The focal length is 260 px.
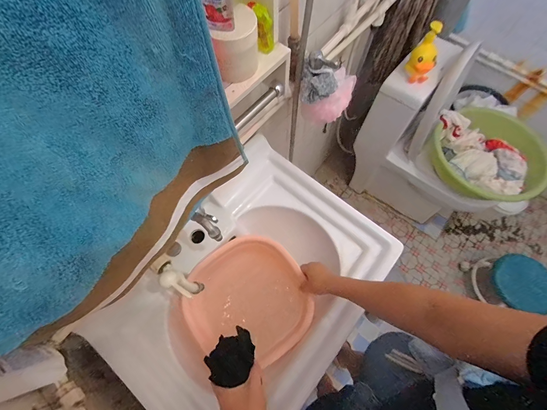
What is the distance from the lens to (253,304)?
25.31 inches

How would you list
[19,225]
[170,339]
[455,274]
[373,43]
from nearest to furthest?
[19,225] → [170,339] → [373,43] → [455,274]

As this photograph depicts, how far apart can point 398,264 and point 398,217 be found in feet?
0.914

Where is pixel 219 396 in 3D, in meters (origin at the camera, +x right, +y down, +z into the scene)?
(-0.090, 0.322, 0.443)

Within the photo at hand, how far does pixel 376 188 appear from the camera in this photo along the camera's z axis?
4.913 feet

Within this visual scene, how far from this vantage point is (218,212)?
26.70 inches

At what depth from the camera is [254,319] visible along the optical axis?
62.7cm

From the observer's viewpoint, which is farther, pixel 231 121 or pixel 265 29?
pixel 265 29

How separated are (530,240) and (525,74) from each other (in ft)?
2.914

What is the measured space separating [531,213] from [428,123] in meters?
1.112

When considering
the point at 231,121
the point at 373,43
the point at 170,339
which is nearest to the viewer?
the point at 231,121

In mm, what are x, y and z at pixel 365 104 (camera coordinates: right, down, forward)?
(399, -435, 1143)

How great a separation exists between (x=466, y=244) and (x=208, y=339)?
1.531m

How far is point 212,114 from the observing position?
29.1cm

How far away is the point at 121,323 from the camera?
56.0 centimetres

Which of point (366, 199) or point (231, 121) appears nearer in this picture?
point (231, 121)

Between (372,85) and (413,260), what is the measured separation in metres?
0.934

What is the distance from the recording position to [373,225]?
650 millimetres

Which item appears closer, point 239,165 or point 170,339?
point 239,165

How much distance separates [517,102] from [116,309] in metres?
1.998

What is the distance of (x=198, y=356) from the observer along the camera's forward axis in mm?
570

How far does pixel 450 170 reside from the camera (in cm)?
106.1

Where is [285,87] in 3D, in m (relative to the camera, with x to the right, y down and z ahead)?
(0.022, -0.220, 0.494)
